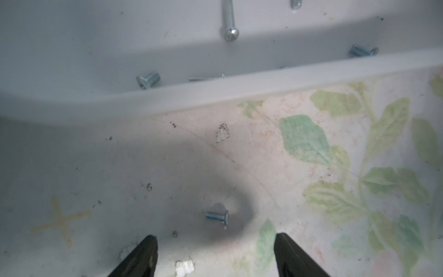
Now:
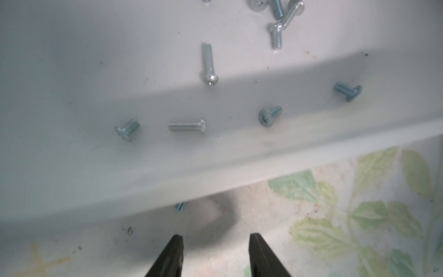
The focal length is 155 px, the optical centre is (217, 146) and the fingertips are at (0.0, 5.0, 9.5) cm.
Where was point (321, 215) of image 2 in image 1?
[334, 179]
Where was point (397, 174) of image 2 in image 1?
[407, 142]
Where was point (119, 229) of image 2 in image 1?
[138, 184]
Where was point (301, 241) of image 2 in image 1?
[314, 204]
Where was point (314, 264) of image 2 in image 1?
[326, 226]
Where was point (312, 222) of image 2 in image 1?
[325, 185]
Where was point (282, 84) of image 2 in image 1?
[300, 45]
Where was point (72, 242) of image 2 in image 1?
[91, 196]
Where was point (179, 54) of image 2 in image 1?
[200, 8]
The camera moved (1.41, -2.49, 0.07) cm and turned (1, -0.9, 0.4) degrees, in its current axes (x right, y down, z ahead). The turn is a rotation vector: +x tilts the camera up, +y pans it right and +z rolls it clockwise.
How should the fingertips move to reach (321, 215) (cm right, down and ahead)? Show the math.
Same point in image 1: (334, 179)
Lens distortion: small
With the camera's turn undone = (334, 179) rotated by (-1, 0.9, -0.4) degrees = (339, 181)
Shift in y = 181 - 215 = -34 px
Pixels from centre = 181 - 146 = 35 px
Depth = (focal length * move down - pixels from centre * move ahead) / shift = (155 * (-2.49) - 35 * 0.07) / (-34) = (-385.95 - 2.45) / (-34) = -388.4 / (-34) = 11.4 cm
Right of the camera ≈ 7.7 cm
Down from the camera ≈ 4.8 cm
Offset = (right, down, depth) - fingertips = (7.7, 4.8, 11.4) - (0.0, 5.0, 9.5) = (7.7, -0.2, 1.9) cm
Between the fingers? no
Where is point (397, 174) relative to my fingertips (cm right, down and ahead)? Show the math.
Same point in image 1: (407, 142)
Lens distortion: small
With the camera's turn undone = (407, 142) rotated by (-1, 0.9, -0.4) degrees = (413, 143)
Shift in y = 143 - 174 = -31 px
Pixels from centre = 143 - 146 = -3 px
Depth = (focal length * move down - pixels from centre * move ahead) / shift = (155 * (-2.49) - (-3) * 0.07) / (-31) = (-385.95 - (-0.21)) / (-31) = -385.74 / (-31) = 12.4 cm
Right of the camera ≈ 14.5 cm
Down from the camera ≈ 2.1 cm
Offset = (right, down, depth) - fingertips = (14.5, 2.1, 12.4) - (0.0, 5.0, 9.5) = (14.5, -2.9, 2.9) cm
Between the fingers? no
